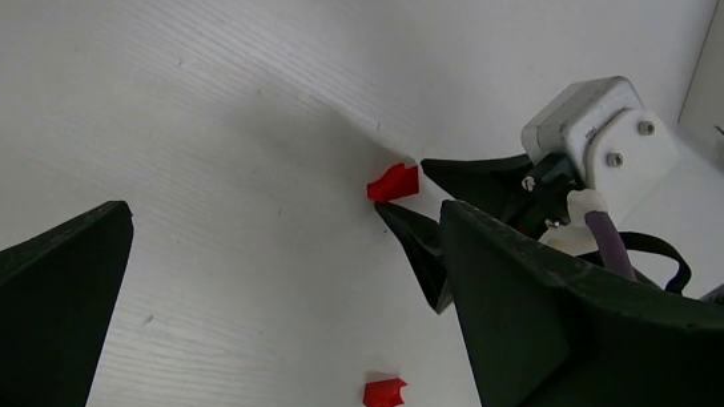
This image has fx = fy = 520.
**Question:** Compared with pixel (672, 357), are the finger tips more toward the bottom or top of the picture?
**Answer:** Top

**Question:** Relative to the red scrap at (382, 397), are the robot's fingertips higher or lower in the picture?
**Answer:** Higher

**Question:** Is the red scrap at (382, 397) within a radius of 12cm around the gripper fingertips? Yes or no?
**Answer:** No

